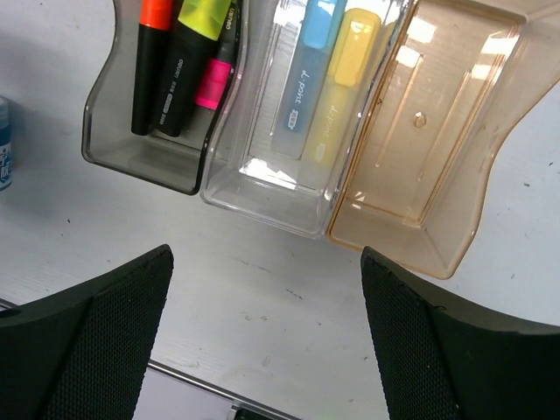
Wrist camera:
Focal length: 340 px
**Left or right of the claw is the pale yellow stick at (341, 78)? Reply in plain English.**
For alignment with the pale yellow stick at (341, 78), the direction of travel is right.

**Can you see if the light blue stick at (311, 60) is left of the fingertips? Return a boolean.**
False

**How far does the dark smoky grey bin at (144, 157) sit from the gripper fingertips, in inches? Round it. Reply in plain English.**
Measured from the fingertips, the dark smoky grey bin at (144, 157) is 6 in away.

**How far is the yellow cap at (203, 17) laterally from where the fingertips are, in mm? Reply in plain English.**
The left/right gap between the gripper fingers and the yellow cap at (203, 17) measures 41 mm left.

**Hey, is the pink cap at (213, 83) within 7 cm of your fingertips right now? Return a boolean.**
False

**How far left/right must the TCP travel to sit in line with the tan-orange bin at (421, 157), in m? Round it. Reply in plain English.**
Relative to the jaws, the side-to-side position of the tan-orange bin at (421, 157) is 0.11 m right.

